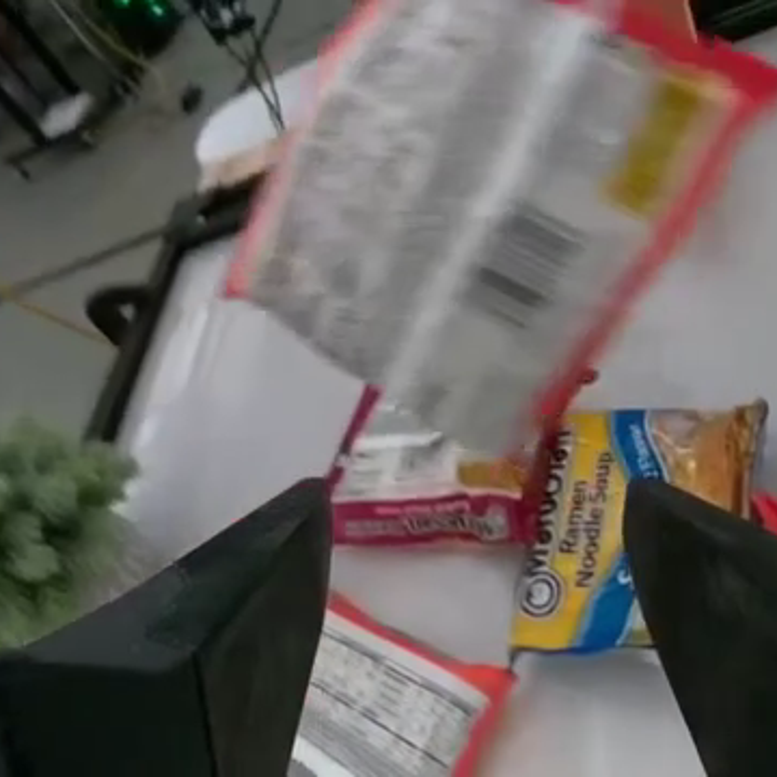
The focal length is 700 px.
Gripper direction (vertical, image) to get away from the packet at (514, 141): down.
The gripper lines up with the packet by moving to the right.
